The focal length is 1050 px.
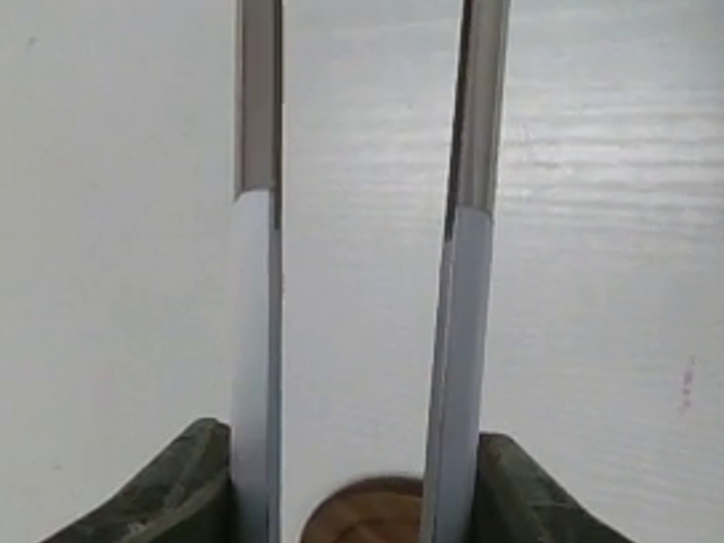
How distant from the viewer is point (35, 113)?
318 mm

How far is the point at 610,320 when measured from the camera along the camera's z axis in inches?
10.26

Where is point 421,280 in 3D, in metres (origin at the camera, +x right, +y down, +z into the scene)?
(0.016, 0.003, 0.281)

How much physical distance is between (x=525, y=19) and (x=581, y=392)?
0.098m

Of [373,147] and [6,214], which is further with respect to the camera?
[6,214]

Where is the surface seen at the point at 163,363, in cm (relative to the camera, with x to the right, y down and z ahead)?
(-6.5, 3.0, 34.0)

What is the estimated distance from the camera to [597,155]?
0.801 feet

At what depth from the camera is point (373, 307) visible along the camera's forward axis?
292 millimetres

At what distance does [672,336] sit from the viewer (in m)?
0.255

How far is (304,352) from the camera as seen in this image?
311mm

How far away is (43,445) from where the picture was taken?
389 mm

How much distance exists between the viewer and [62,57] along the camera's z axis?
0.304 m

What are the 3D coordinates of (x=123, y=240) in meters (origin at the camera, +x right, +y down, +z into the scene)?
(-0.073, -0.009, 0.324)

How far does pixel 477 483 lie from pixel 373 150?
6.47 inches

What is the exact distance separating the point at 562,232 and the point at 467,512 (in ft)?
0.497

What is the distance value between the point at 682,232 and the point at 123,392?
0.649ft

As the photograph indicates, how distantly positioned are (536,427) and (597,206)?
0.225 ft

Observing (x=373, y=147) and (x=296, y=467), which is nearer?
(x=373, y=147)

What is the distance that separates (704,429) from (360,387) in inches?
3.86

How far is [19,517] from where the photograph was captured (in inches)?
16.40
